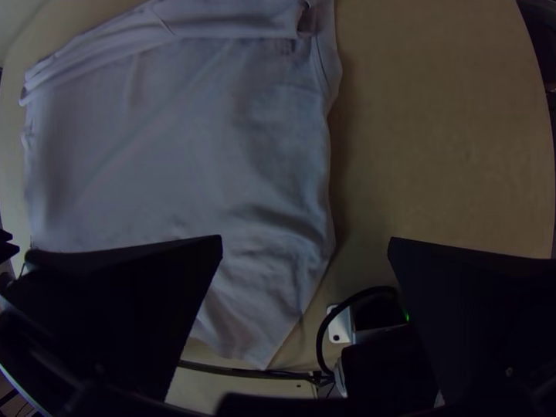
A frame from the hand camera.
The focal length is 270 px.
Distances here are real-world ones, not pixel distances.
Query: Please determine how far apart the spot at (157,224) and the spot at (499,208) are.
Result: Roughly 39.7cm
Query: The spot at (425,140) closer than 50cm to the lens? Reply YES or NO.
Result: YES
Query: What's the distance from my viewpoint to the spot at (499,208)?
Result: Roughly 21.9cm
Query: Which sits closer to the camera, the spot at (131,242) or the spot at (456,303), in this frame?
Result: The spot at (456,303)
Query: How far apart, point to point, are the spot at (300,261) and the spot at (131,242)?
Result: Roughly 22.1cm
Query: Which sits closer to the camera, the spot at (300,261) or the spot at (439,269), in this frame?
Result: The spot at (439,269)
